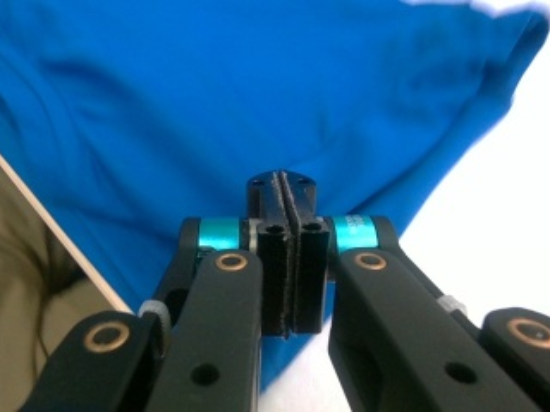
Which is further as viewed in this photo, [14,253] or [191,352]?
[14,253]

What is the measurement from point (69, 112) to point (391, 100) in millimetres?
174

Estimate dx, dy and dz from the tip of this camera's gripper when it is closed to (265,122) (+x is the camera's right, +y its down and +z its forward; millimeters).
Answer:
(-4, -52, 92)

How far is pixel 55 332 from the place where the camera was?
258mm

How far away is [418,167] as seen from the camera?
0.20 m

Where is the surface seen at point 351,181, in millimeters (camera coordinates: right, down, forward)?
(37, -12, 188)

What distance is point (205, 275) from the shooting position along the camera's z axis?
0.07 m

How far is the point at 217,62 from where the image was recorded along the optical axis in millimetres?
214

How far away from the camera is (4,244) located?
26.9cm

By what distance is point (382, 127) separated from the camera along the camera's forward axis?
0.659 feet

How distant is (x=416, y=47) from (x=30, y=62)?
22.0 cm

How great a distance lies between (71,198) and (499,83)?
233 millimetres

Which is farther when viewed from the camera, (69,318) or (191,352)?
(69,318)

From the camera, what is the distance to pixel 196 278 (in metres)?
0.07

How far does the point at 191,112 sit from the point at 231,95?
0.084ft

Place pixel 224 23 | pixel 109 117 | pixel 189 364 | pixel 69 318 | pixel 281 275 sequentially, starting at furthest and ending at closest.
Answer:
pixel 69 318, pixel 224 23, pixel 109 117, pixel 281 275, pixel 189 364

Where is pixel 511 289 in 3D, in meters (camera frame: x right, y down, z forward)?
(0.115, 0.041, 0.194)

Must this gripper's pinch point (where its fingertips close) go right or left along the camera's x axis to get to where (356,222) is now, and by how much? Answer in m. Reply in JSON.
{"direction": "right", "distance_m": 0.021}

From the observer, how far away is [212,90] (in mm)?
207

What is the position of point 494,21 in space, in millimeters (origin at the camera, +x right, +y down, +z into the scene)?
(121, -103, 218)

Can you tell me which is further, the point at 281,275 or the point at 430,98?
the point at 430,98

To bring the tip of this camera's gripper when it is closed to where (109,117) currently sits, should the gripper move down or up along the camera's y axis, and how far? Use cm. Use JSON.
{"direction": "up", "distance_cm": 5.4}

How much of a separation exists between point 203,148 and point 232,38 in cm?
7.8

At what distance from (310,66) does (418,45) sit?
0.06 meters

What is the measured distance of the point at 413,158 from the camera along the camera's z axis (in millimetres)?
195

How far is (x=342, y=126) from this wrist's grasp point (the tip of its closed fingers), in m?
0.11

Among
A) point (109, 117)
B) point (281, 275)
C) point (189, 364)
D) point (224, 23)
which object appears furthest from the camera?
point (224, 23)
